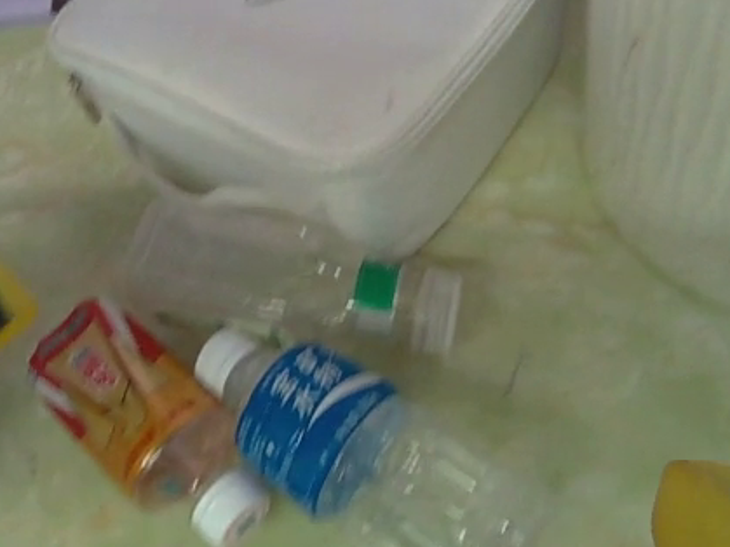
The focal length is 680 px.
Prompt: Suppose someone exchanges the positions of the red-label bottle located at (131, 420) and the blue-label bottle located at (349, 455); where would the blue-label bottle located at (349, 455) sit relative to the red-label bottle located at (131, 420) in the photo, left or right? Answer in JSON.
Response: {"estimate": "left"}

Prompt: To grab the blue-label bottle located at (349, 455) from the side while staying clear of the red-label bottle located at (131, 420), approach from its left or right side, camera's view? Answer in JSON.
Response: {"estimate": "right"}

